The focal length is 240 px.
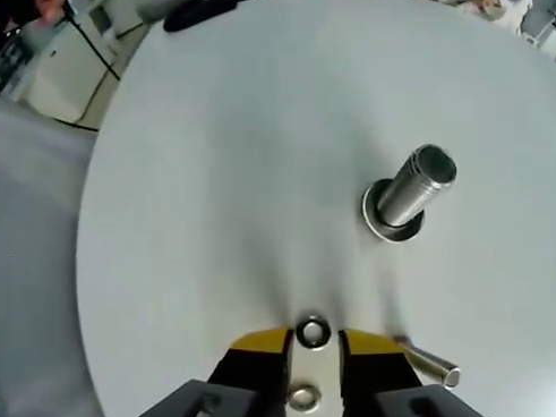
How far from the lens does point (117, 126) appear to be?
19.6 cm

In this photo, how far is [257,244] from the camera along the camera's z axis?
5.46 inches

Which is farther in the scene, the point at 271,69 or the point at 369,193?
the point at 271,69

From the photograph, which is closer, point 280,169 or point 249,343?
point 249,343

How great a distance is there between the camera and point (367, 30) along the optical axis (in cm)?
20.5

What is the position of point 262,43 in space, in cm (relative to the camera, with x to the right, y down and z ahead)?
(-2.2, -17.1, 20.7)

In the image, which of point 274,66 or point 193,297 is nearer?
point 193,297

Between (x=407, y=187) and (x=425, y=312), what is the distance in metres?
0.083

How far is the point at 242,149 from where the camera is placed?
16.2 centimetres

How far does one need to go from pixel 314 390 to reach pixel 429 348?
0.074 m

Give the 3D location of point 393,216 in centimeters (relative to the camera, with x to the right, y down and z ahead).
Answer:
(5.6, 0.4, 10.8)

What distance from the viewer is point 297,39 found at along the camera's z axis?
204 millimetres

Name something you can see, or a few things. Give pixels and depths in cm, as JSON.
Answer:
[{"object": "thin small bolt", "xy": [429, 365], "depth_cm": 6.7}]

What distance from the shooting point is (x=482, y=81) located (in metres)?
0.170

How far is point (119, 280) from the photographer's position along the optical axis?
0.142 meters

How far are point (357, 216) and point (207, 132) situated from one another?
12.4 centimetres

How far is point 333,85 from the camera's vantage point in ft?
0.572

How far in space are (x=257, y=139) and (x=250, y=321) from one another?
0.117m
